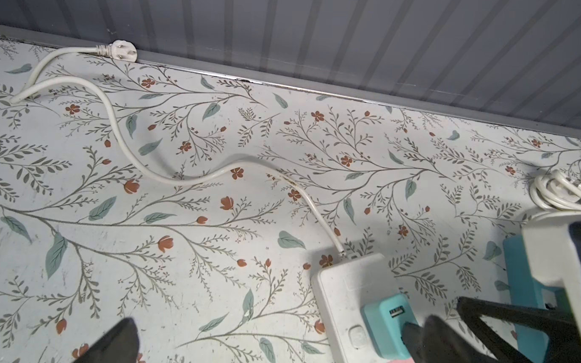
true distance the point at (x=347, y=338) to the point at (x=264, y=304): 8.3 cm.
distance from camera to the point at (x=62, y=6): 37.4 cm.
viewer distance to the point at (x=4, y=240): 26.1 cm.
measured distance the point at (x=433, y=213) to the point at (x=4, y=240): 46.9 cm.
